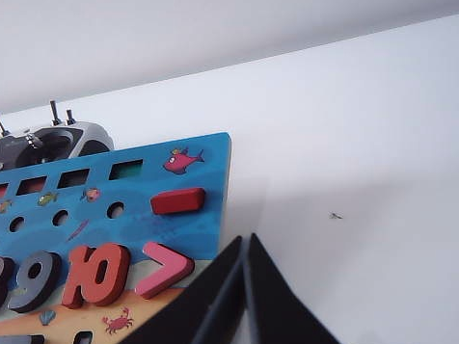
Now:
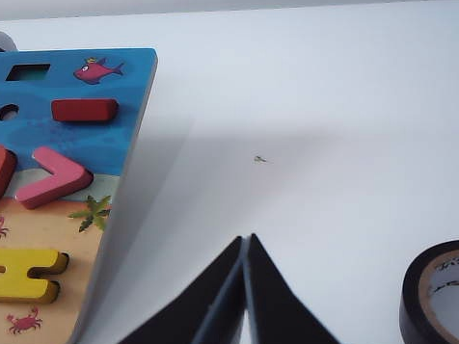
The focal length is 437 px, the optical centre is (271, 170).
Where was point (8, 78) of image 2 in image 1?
[110, 177]
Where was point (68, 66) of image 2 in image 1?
[158, 159]
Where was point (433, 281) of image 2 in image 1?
out of view
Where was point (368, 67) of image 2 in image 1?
[429, 99]
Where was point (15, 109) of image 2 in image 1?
[121, 205]
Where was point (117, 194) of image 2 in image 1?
hidden
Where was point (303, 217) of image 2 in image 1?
[385, 276]
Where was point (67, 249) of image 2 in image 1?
hidden
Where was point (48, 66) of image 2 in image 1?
[141, 161]
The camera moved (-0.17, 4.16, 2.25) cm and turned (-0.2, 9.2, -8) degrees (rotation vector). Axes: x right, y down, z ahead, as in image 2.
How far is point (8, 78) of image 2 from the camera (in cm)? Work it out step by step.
In image 1: (110, 177)
Lens distortion: small
Corrected for the turn = (110, 177) rotated by (0.2, -9.2, 8) degrees = (26, 147)
Shift in y = 147 - 78 = 69 px
Pixels from centre = 147 - 170 = -23 px
Depth = (focal length * move down - pixels from centre * move ahead) / shift = (437 * 4.16 - (-23) * 2.25) / 69 = (1817.92 - (-51.75)) / 69 = 1869.67 / 69 = 27.1 cm
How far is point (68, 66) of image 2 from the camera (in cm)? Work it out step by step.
In image 1: (158, 159)
Lens distortion: small
Corrected for the turn = (158, 159) rotated by (0.2, -9.2, 8) degrees = (82, 135)
Shift in y = 135 - 66 = 69 px
Pixels from centre = 135 - 170 = -35 px
Depth = (focal length * move down - pixels from centre * move ahead) / shift = (437 * 4.16 - (-35) * 2.25) / 69 = (1817.92 - (-78.75)) / 69 = 1896.67 / 69 = 27.5 cm
